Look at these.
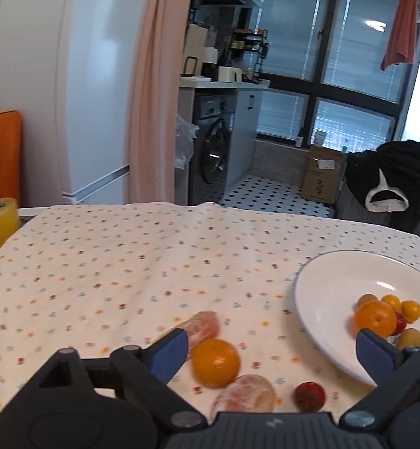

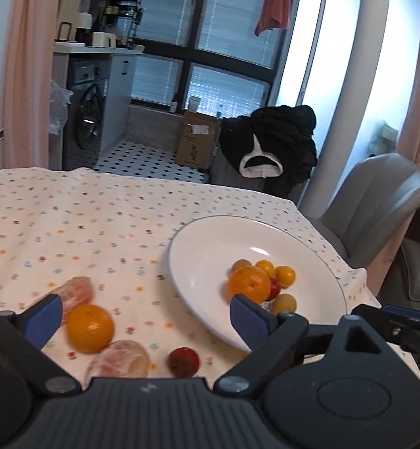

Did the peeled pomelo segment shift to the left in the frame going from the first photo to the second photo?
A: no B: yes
B
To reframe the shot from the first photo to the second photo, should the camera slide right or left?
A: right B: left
A
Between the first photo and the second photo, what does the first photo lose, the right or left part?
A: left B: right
B
